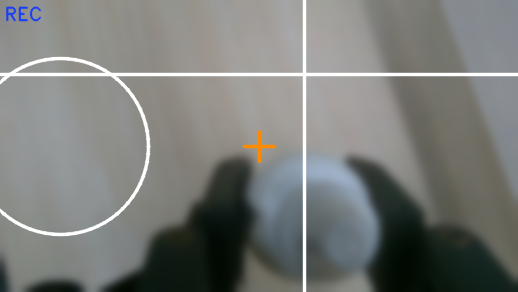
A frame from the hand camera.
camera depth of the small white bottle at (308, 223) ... 68 mm
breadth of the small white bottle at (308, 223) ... 29 mm
